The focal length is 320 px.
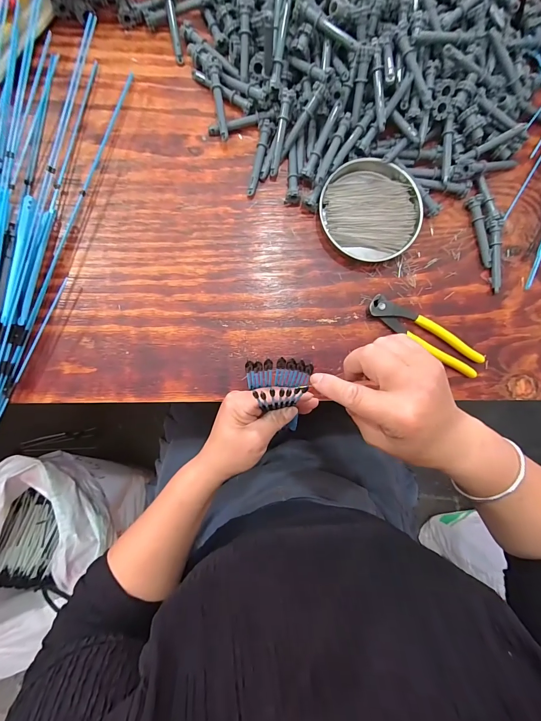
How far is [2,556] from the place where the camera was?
0.787 m

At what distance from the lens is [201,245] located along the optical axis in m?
0.419

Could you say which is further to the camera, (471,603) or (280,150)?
(280,150)

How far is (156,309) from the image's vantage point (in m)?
0.407

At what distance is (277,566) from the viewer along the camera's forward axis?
0.248 m

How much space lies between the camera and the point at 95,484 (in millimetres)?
742

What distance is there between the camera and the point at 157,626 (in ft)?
0.756

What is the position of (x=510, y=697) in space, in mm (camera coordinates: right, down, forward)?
(130, 183, 175)

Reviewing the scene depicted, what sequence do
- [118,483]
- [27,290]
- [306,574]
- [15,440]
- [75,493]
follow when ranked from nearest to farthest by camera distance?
[306,574] → [27,290] → [75,493] → [118,483] → [15,440]

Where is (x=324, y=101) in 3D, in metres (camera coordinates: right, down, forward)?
(0.067, -0.324, 0.403)

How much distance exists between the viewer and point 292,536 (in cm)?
28.3

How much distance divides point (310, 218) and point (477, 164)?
229 millimetres

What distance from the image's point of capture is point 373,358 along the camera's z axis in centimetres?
22.9

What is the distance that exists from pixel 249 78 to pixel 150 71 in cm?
13.5

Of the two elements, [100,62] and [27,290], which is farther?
[100,62]

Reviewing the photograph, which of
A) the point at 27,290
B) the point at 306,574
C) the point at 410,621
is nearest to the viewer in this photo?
the point at 410,621

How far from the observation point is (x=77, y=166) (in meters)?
0.416

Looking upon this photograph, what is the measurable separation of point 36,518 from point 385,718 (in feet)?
3.098

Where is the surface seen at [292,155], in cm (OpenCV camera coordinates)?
(3.0, -27.1, 42.6)

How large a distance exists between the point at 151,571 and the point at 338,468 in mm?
328

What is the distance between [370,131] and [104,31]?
14.92 inches

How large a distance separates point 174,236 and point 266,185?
0.460ft

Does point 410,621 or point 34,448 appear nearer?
point 410,621
